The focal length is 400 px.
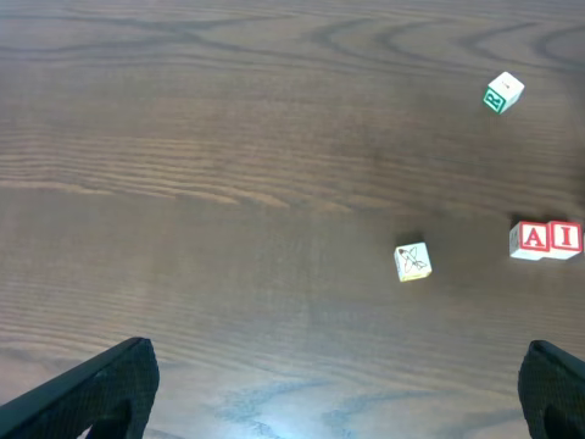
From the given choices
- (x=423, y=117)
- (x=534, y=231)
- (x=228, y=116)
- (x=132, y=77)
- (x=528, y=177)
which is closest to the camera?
(x=534, y=231)

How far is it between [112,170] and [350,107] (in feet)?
1.009

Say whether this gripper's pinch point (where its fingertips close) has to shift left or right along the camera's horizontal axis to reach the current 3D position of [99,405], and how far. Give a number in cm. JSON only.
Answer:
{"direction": "left", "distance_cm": 4.6}

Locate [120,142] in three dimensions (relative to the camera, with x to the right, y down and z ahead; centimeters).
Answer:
(-22.0, -10.0, 53.3)

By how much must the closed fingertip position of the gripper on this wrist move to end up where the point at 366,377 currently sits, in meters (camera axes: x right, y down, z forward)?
(0.064, 0.122, 0.289)

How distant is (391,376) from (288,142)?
11.44 inches

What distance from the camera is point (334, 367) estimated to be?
1.288ft

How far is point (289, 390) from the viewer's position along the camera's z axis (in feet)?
1.289

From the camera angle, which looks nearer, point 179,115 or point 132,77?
point 179,115

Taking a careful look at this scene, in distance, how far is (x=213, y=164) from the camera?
1.632 ft

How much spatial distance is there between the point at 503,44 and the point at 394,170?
0.234 m

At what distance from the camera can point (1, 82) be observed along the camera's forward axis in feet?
1.980

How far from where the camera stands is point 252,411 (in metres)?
0.393

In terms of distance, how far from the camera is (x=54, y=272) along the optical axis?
48.3 centimetres

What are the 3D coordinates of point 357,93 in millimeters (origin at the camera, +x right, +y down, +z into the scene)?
(84, -161, 499)

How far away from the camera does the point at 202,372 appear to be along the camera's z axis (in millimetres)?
414

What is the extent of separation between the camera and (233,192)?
479 millimetres

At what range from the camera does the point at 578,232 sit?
0.363 metres

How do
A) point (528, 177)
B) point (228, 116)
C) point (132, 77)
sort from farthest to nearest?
point (132, 77) > point (228, 116) > point (528, 177)

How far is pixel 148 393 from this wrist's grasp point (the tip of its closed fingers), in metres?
0.044

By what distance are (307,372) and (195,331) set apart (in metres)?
0.127

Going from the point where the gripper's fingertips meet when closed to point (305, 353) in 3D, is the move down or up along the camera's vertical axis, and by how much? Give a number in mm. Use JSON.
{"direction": "down", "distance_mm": 102}

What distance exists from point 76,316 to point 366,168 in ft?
1.191

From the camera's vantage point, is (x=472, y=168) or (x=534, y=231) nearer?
(x=534, y=231)

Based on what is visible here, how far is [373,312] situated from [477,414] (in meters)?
0.134

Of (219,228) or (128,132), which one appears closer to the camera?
(219,228)

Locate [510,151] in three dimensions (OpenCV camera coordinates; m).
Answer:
(0.254, -0.079, 0.437)
